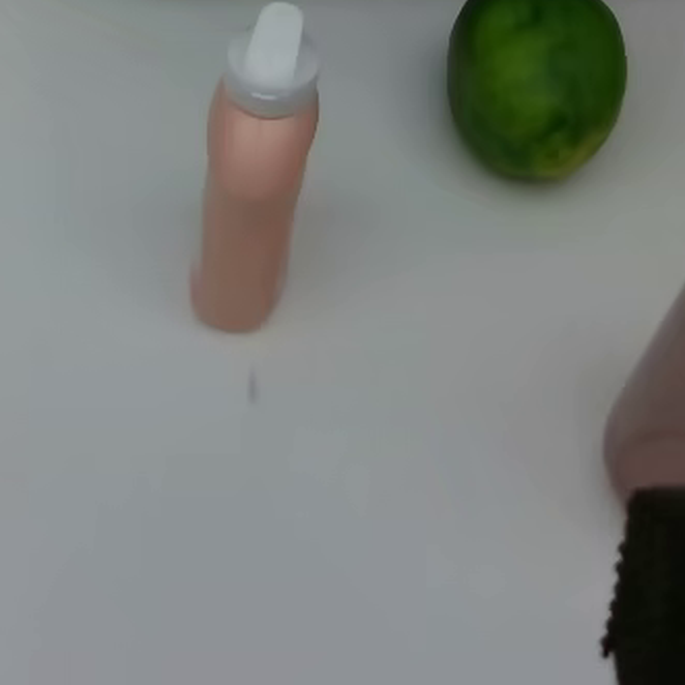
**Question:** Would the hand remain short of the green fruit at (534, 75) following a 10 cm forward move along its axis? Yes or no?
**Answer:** yes

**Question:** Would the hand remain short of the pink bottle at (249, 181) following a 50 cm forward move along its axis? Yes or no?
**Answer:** no

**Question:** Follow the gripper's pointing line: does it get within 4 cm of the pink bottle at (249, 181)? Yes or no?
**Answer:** no

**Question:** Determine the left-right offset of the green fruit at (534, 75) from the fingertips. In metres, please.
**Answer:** About 0.125 m to the right.

